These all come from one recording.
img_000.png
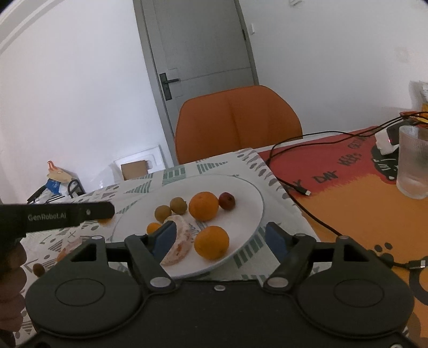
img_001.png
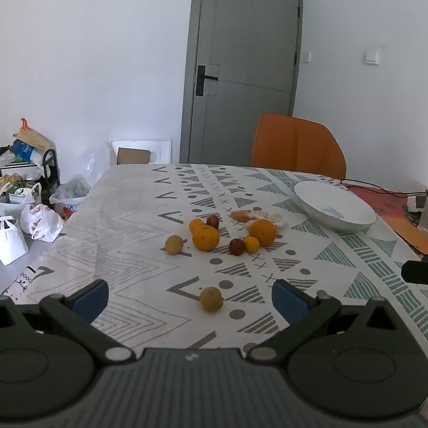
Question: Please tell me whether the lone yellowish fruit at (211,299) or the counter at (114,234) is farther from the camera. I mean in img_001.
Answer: counter

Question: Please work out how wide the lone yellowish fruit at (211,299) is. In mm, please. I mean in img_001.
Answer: 26

